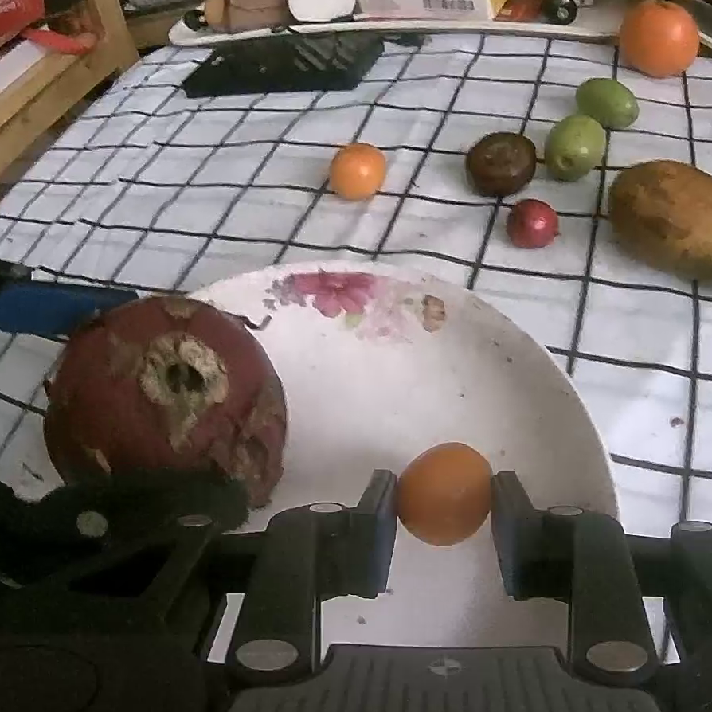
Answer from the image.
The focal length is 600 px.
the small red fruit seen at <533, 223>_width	22 millimeters
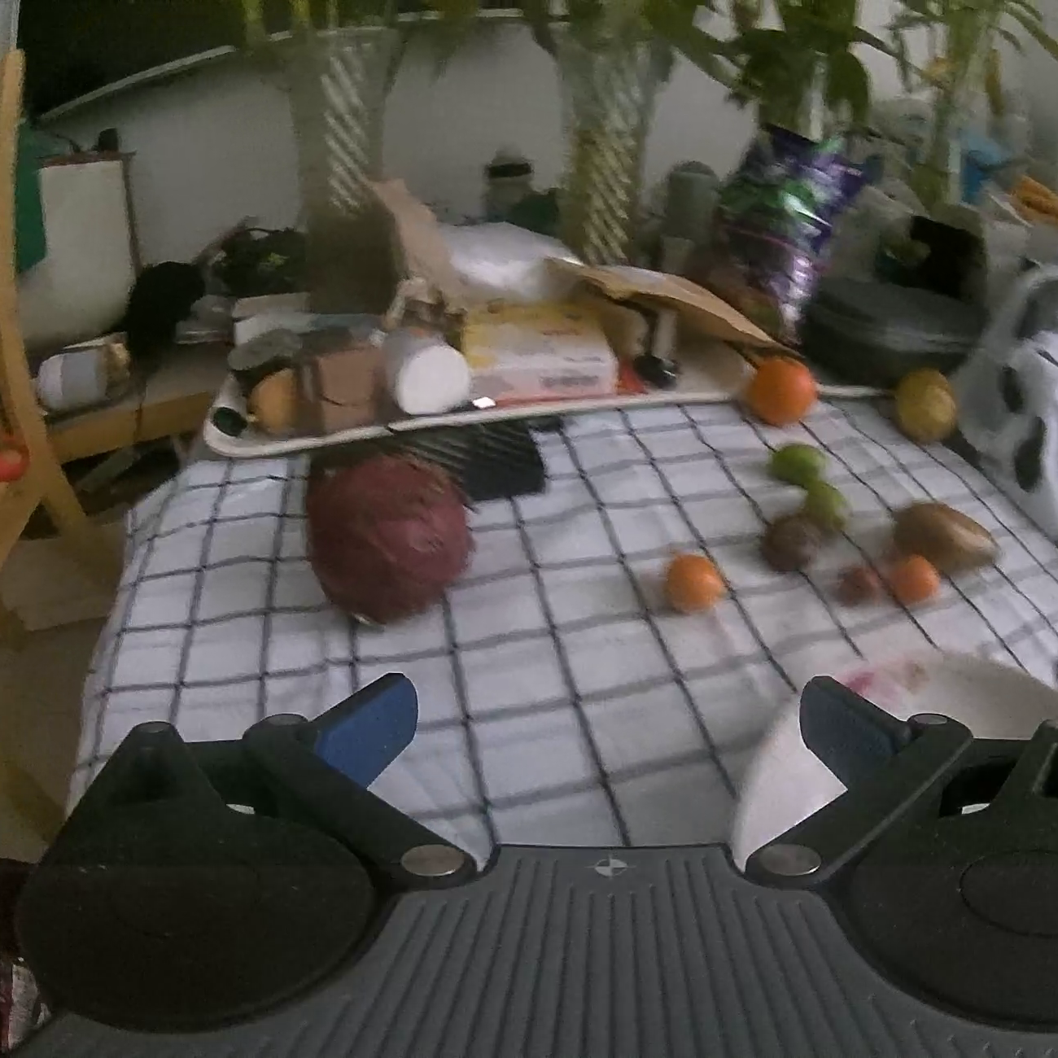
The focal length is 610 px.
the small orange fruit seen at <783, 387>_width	49 millimeters
